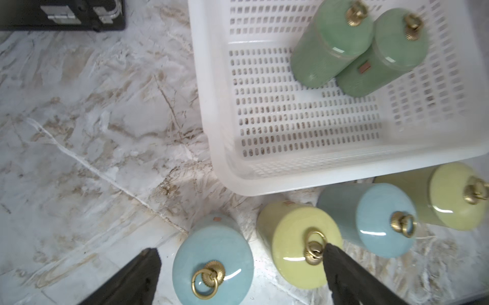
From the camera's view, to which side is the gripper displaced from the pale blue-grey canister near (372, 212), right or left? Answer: left
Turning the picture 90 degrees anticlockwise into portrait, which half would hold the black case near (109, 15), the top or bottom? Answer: bottom
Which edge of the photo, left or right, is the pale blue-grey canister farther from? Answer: left
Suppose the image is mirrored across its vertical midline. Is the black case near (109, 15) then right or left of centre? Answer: right
